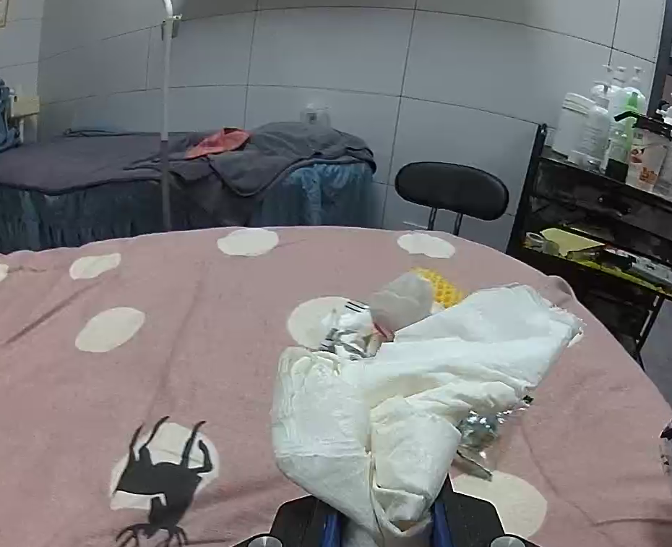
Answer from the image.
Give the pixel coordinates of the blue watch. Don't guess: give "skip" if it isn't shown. skip
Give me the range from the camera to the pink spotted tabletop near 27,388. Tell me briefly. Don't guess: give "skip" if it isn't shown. From the viewpoint of this photo, the pink spotted tabletop near 27,388 is 283 millimeters away.
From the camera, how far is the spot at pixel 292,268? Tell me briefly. The spot at pixel 292,268 sits 445 millimeters from the camera.
